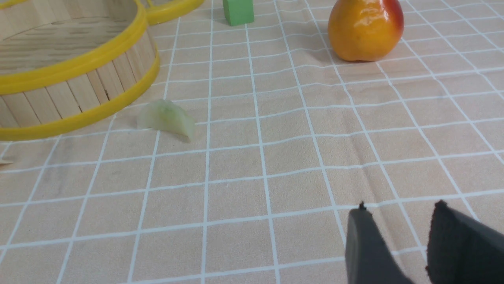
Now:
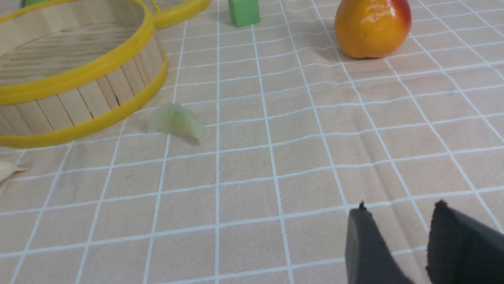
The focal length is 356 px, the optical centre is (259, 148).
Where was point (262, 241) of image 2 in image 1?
[249, 241]
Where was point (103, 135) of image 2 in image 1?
[92, 130]
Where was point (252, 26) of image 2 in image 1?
[245, 25]
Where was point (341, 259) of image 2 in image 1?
[329, 260]
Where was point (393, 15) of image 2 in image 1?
[386, 19]
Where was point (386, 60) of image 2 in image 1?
[377, 63]
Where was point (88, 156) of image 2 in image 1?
[75, 150]
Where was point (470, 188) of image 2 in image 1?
[456, 192]
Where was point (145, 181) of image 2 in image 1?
[133, 177]
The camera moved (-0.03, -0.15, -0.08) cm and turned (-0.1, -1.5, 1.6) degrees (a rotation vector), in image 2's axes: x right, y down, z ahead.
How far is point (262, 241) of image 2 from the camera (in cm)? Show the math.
In image 1: (249, 241)
Lens distortion: small
Without the rotation = (249, 241) rotated by (0.1, 1.5, -1.6) degrees = (261, 240)
Parallax in x = 261 − 262 = -1 px, too small to triangulate
Depth by eye ≈ 25.1 cm
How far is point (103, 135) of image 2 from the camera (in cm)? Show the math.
In image 1: (92, 130)
Lens distortion: small
Without the rotation = (92, 130) rotated by (0.1, 1.5, -1.6) degrees = (103, 134)
Parallax in y = 134 − 135 = -1 px, too small to triangulate
Depth by eye ≈ 35.9 cm
